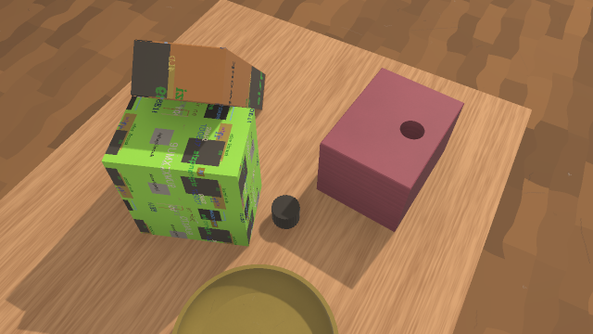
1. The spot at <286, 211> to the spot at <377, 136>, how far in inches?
3
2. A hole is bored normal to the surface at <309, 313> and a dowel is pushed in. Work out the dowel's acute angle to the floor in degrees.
59
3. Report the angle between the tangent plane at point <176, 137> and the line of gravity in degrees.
90
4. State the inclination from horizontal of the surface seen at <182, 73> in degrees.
42
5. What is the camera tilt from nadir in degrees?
36
